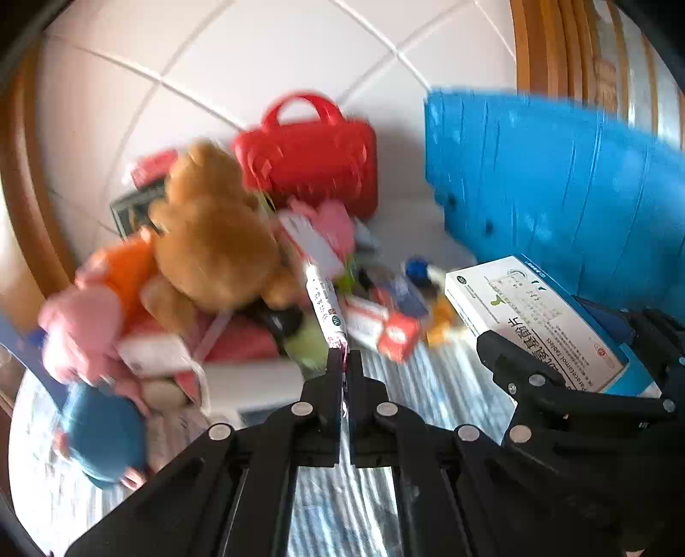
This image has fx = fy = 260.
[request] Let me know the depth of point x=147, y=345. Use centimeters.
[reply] 18.0 centimeters
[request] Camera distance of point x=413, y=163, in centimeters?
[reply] 62.6 centimeters
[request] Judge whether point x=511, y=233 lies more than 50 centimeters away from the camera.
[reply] no
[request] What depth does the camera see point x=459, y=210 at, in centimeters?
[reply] 40.5 centimeters
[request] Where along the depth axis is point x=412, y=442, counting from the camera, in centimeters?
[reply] 6.2 centimeters
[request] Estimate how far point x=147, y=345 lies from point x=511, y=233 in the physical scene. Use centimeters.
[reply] 42.3 centimeters
